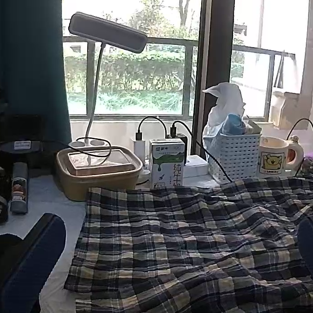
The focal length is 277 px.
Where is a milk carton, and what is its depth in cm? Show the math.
Position in the image: (169, 163)
Edge pixels: (167, 138), (167, 188)
Apparent size = 188 - 138 = 50 px
Physical size ~ 9.9 cm
Depth = focal length * physical size / apparent size = 277 * 9.9 / 50 = 54.8 cm
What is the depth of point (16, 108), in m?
0.503
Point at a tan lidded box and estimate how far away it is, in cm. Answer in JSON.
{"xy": [99, 172], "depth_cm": 49.1}
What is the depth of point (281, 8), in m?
2.196
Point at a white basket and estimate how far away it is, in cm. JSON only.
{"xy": [234, 156], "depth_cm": 58.2}
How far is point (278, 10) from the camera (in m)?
2.206
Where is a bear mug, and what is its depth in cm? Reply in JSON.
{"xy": [276, 156], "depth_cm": 63.7}
